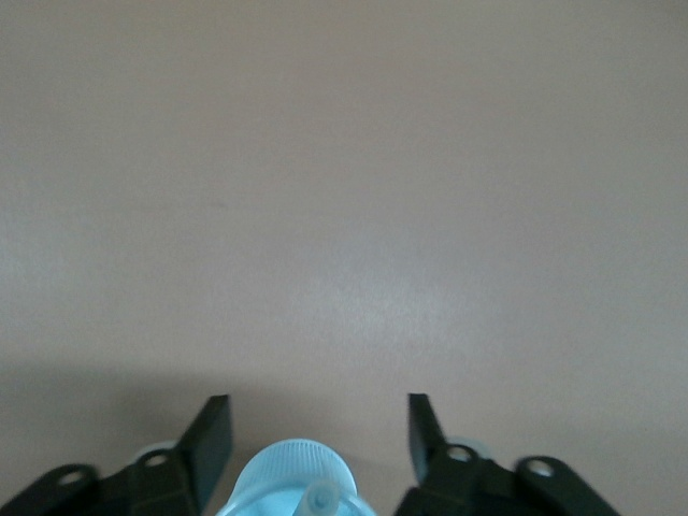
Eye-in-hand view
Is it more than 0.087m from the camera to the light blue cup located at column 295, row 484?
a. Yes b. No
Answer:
a. Yes
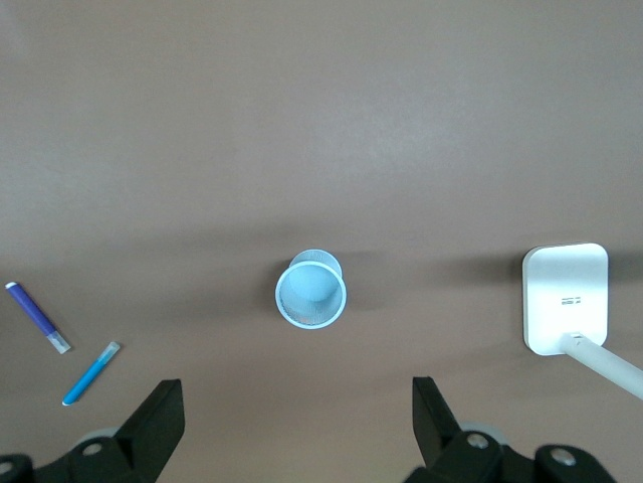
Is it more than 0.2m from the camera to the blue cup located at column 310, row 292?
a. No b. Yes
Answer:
b. Yes
